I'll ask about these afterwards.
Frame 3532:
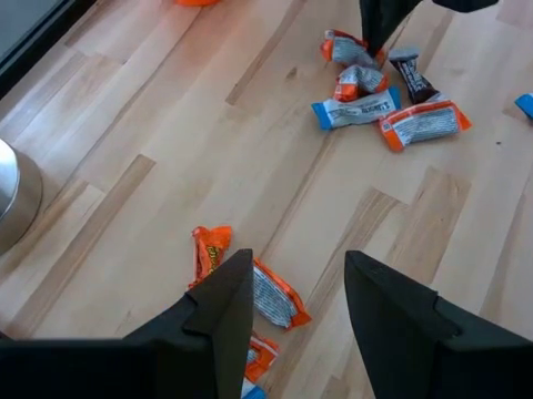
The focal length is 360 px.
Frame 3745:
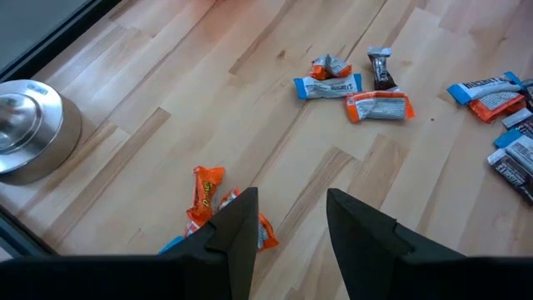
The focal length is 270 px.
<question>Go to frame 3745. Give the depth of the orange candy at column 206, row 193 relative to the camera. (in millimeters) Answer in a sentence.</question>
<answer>The orange candy at column 206, row 193 sits about 294 mm away.</answer>
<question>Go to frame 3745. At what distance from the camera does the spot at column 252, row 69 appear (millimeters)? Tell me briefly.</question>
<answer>About 382 mm.</answer>
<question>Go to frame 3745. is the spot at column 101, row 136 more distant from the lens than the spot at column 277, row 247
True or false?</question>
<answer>true</answer>
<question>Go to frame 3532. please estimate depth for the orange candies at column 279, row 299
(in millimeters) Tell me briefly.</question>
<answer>291 mm from the camera.</answer>
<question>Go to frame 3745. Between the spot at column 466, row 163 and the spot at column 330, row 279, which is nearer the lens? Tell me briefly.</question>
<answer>Looks like the spot at column 330, row 279.</answer>
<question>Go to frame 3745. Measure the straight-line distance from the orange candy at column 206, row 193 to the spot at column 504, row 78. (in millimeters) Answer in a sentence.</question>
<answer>That's roughly 416 mm.</answer>
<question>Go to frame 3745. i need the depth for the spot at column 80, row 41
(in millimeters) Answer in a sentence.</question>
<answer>I'd estimate 402 mm.</answer>
